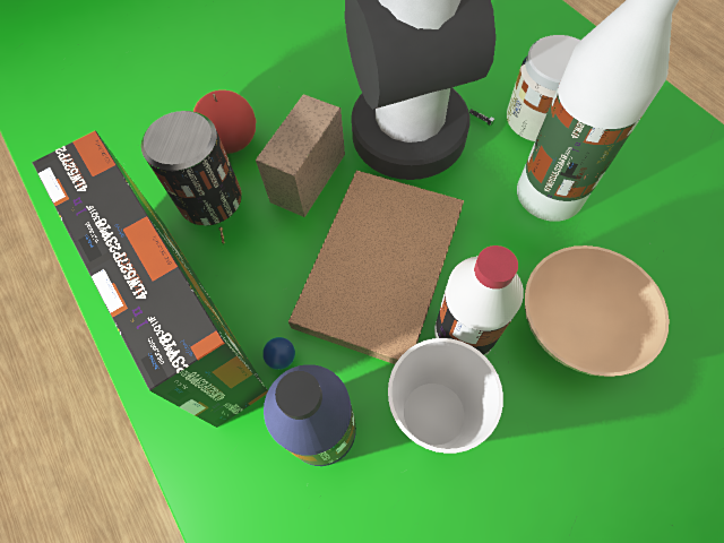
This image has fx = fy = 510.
- Calculate the distance from the bottle seen at (310, 414) to the box seen at (378, 267). In centimetres, please. Digits only.
= 21.9
- I'd like to know the distance between the ball seen at (278, 353) and the cup seen at (445, 395). In centimetres, please. Digits only.
= 16.3
- Next: the cup seen at (445, 395) or the bottle seen at (310, 414), which is closer to the camera?
= bottle
